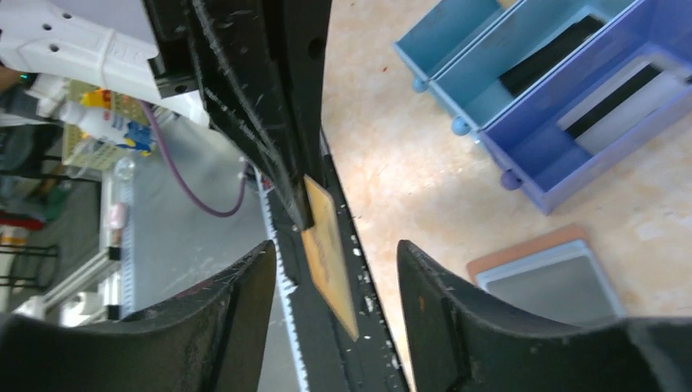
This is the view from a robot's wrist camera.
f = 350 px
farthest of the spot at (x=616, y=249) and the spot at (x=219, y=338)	spot at (x=616, y=249)
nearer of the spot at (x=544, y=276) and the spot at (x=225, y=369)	spot at (x=225, y=369)
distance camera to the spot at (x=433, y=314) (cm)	9
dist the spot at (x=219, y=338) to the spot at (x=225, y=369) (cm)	1
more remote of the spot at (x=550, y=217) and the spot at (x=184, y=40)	spot at (x=550, y=217)
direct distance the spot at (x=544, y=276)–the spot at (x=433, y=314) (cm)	26
